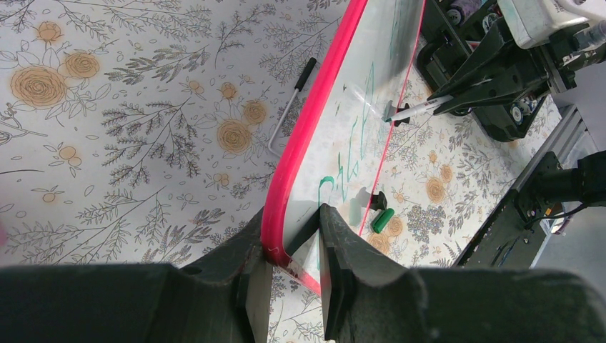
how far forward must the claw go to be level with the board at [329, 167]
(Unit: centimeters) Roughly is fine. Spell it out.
One centimetre.
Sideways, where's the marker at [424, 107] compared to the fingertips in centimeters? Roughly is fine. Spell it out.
Right: thirteen centimetres.
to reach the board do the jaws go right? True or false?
True.
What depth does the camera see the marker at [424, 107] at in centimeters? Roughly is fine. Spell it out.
Thirty-three centimetres.
